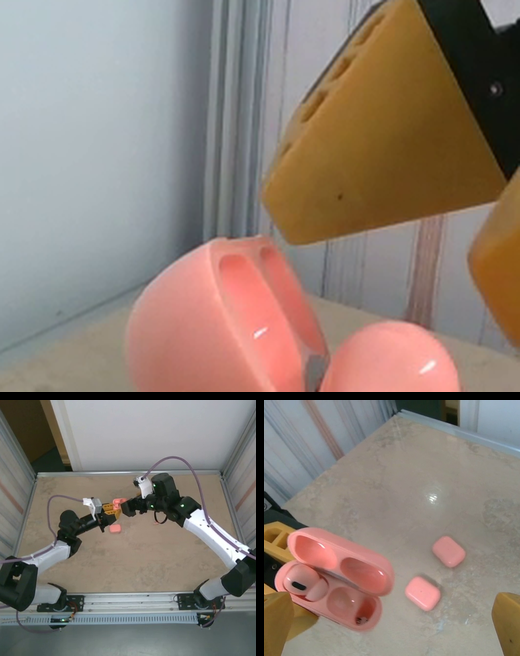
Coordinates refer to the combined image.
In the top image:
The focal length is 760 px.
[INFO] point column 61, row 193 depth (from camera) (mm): 799
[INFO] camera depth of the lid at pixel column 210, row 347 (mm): 69
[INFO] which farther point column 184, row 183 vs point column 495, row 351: point column 184, row 183
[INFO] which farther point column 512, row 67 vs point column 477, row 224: point column 477, row 224
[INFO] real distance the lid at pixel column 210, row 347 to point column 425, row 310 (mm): 774
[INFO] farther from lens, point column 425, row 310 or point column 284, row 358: point column 425, row 310
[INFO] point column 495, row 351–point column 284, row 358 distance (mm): 669
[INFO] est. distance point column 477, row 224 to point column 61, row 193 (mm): 420
